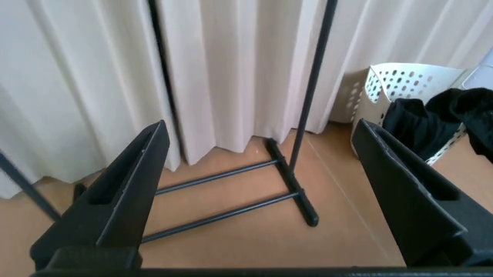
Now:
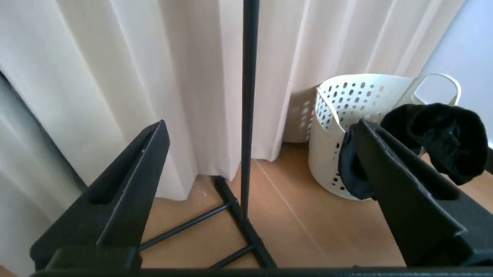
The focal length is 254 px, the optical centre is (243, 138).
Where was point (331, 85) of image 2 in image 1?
[381, 71]
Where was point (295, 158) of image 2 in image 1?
[338, 136]
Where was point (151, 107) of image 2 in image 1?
[239, 57]
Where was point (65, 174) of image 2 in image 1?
[168, 100]
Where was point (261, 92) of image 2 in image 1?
hidden
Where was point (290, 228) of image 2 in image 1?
[329, 187]
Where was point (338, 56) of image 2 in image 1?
[392, 43]
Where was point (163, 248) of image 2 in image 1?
[220, 184]
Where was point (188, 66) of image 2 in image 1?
[269, 31]
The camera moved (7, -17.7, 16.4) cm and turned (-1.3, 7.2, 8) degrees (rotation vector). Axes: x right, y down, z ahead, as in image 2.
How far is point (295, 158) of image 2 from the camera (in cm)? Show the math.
Same point in image 1: (338, 136)
Lens distortion: small
Corrected for the turn = (338, 136) rotated by (1.3, -7.2, -8) degrees = (302, 120)
Shift in y = 120 - 158 = -38 px
Pixels from centre = 120 - 138 = -18 px
Depth = (focal length * move down - pixels from centre * move ahead) / shift = (254 * (-17.7) - (-18) * 16.4) / (-38) = (-4495.8 - (-295.2)) / (-38) = -4200.6 / (-38) = 110.5 cm
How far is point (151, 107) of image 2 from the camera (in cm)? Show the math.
Same point in image 1: (239, 57)
Lens distortion: small
Corrected for the turn = (239, 57) rotated by (1.3, -7.2, -8) degrees = (195, 53)
Shift in y = 53 - 107 = -54 px
Pixels from centre = 53 - 138 = -85 px
Depth = (focal length * move down - pixels from centre * move ahead) / shift = (254 * (-17.7) - (-85) * 16.4) / (-54) = (-4495.8 - (-1394)) / (-54) = -3101.8 / (-54) = 57.4 cm
